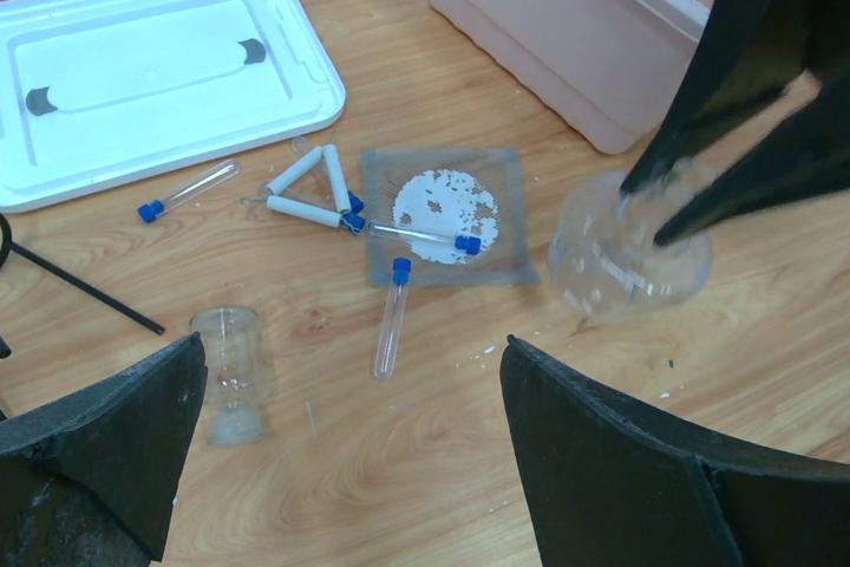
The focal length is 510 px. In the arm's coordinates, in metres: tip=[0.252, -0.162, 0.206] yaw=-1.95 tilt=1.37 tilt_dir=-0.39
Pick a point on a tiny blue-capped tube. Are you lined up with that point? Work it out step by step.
Tiny blue-capped tube: pixel (392, 319)
Where the gripper would land, going straight down: (335, 456)
Gap right in the image: about 0.036 m
Gap up in the image: about 0.091 m
Image right, in the arm's axes = (cos(yaw), sin(yaw)) = (cos(-1.95), sin(-1.95)) = (-0.370, -0.929)
Image up, in the arm's axes = (-sin(yaw), cos(yaw)) = (0.929, -0.370)
Move = gap right * image right + gap up * image up = 0.036 * (-0.370, -0.929) + 0.091 * (0.929, -0.370) = (0.071, -0.067) m
Target = tip + move = (0.252, -0.162) + (0.071, -0.067) = (0.323, -0.229) m
Distance to move = sqrt(0.071^2 + (-0.067)^2) = 0.098 m
Lined up (within 0.02 m)? 0.098 >= 0.02, so no
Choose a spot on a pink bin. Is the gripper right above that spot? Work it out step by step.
Pink bin: pixel (597, 53)
Where the gripper would land, going straight down: (335, 456)
Gap right in the image: about 0.180 m
Gap up in the image: about 0.271 m
Image right, in the arm's axes = (cos(yaw), sin(yaw)) = (cos(-1.95), sin(-1.95)) = (-0.370, -0.929)
Image up, in the arm's axes = (-sin(yaw), cos(yaw)) = (0.929, -0.370)
Move = gap right * image right + gap up * image up = 0.180 * (-0.370, -0.929) + 0.271 * (0.929, -0.370) = (0.185, -0.267) m
Target = tip + move = (0.252, -0.162) + (0.185, -0.267) = (0.437, -0.429) m
Distance to move = sqrt(0.185^2 + (-0.267)^2) = 0.325 m
Lined up (within 0.02 m)? 0.325 >= 0.02, so no
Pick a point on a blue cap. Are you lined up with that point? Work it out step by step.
Blue cap: pixel (469, 242)
Where the gripper would land, going straight down: (335, 456)
Gap right in the image: about 0.094 m
Gap up in the image: about 0.153 m
Image right, in the arm's axes = (cos(yaw), sin(yaw)) = (cos(-1.95), sin(-1.95)) = (-0.370, -0.929)
Image up, in the arm's axes = (-sin(yaw), cos(yaw)) = (0.929, -0.370)
Move = gap right * image right + gap up * image up = 0.094 * (-0.370, -0.929) + 0.153 * (0.929, -0.370) = (0.107, -0.144) m
Target = tip + move = (0.252, -0.162) + (0.107, -0.144) = (0.359, -0.306) m
Distance to move = sqrt(0.107^2 + (-0.144)^2) = 0.179 m
Lined up (within 0.02 m)? 0.179 >= 0.02, so no
